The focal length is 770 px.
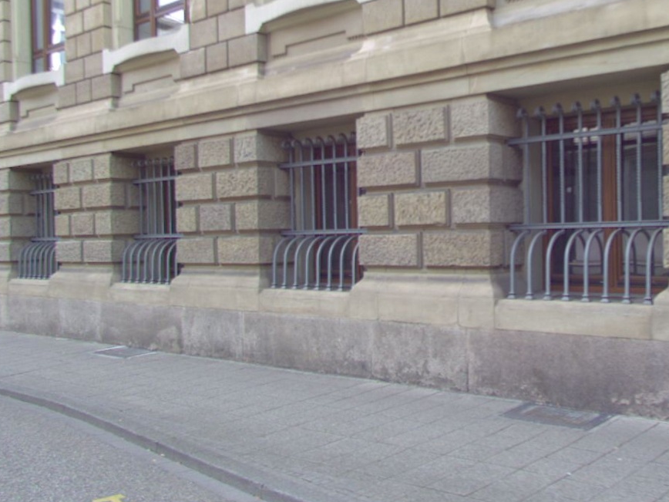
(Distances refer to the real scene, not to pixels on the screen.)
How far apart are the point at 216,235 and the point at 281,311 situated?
1.61 metres

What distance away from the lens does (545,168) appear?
6.68 meters

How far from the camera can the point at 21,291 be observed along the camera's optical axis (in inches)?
517

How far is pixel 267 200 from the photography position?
30.2 ft

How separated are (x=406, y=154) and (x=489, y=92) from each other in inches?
40.3

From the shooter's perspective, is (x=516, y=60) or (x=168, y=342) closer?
(x=516, y=60)

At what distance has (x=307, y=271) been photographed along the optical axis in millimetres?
9504

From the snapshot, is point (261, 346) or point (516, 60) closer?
point (516, 60)

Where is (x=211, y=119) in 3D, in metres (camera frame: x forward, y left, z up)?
(9.60, 1.47, 1.55)

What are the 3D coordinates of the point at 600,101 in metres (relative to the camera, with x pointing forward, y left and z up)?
(6.23, -2.23, 1.22)

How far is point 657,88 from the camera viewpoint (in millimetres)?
6152

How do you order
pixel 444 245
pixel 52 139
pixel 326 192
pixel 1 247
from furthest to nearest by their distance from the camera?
1. pixel 1 247
2. pixel 52 139
3. pixel 326 192
4. pixel 444 245

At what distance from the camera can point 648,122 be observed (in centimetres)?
598

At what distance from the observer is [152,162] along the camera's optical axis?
11.0 m

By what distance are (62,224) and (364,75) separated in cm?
656

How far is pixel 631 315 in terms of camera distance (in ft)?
18.8

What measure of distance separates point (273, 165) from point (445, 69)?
2.91 m

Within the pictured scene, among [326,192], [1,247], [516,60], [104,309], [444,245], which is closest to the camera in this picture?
[516,60]

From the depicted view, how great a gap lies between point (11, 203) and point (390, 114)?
8570mm

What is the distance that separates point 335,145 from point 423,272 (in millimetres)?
2449

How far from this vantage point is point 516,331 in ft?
21.2

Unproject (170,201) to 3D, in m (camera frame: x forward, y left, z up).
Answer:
(11.69, 2.36, 0.70)
